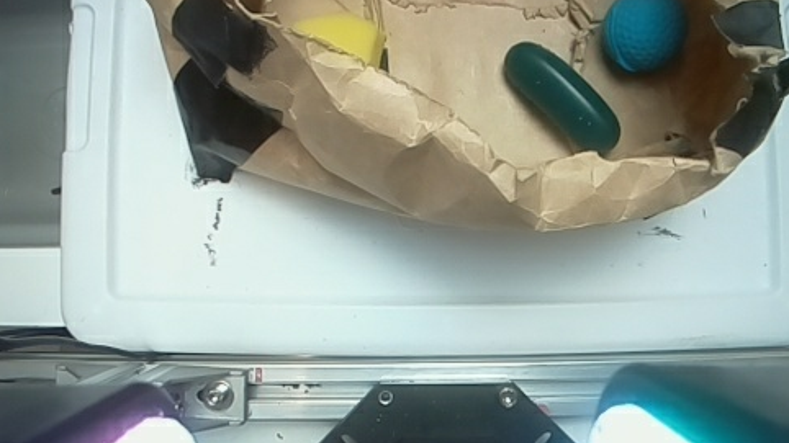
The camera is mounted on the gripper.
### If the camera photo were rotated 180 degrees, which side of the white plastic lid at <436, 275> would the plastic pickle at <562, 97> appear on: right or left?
left

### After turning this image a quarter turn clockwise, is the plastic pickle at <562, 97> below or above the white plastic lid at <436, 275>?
below

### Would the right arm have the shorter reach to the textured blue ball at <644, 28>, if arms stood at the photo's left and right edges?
yes

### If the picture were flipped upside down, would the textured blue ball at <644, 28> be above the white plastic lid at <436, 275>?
no

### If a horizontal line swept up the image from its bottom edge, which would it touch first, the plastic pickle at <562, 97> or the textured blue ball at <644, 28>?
the plastic pickle

